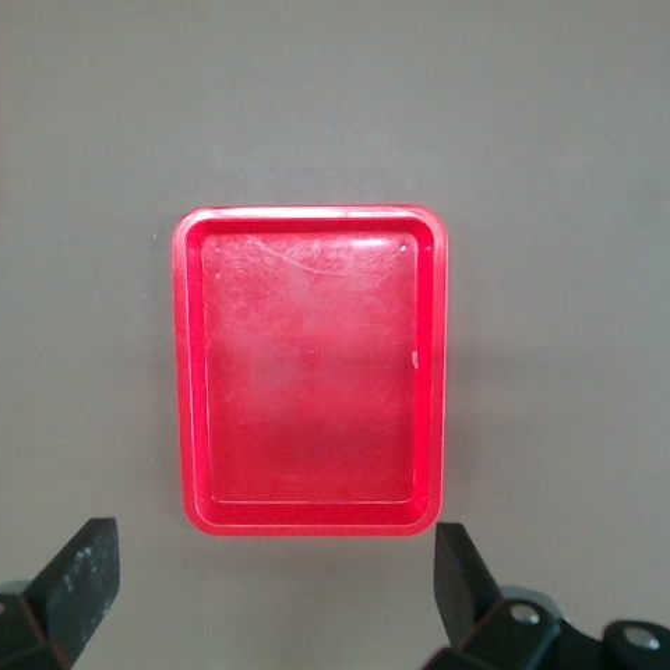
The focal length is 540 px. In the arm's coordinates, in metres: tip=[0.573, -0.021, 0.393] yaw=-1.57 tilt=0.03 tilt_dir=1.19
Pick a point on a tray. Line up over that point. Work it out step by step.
Tray: at (307, 370)
Where the gripper would land: (315, 355)
Gap right in the image ~ -0.008 m
Gap up in the image ~ -0.016 m
Image right, in the arm's axes = (cos(yaw), sin(yaw)) = (cos(-1.57), sin(-1.57)) = (0.001, -1.000)
Image up, in the arm's axes = (-sin(yaw), cos(yaw)) = (1.000, 0.001)
Move = gap right * image right + gap up * image up = -0.008 * (0.001, -1.000) + (-0.016) * (1.000, 0.001) = (-0.016, 0.008) m
Target = tip + move = (0.573, -0.021) + (-0.016, 0.008) = (0.557, -0.013) m
Length of the move = sqrt((-0.016)**2 + 0.008**2) = 0.018 m
Lined up before moving (within 0.02 m)? 0.018 < 0.02, so yes
